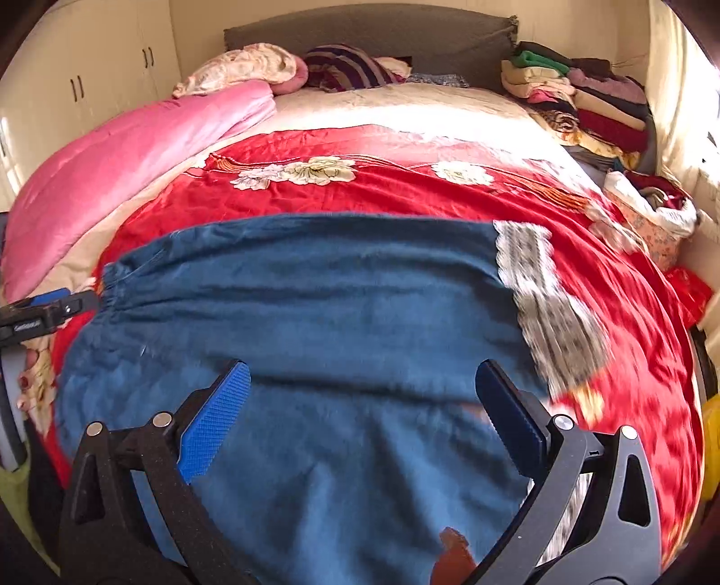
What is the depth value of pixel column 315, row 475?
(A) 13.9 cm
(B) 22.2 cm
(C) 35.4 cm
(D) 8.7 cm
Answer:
(A)
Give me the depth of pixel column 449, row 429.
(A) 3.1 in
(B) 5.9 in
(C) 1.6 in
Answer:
(B)
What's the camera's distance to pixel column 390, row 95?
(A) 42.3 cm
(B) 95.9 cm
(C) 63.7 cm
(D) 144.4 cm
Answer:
(B)
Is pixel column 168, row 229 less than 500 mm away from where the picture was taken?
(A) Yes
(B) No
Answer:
(A)
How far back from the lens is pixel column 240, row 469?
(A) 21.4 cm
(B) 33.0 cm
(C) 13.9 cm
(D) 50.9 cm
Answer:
(C)
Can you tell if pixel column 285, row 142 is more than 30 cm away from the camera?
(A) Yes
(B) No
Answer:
(A)
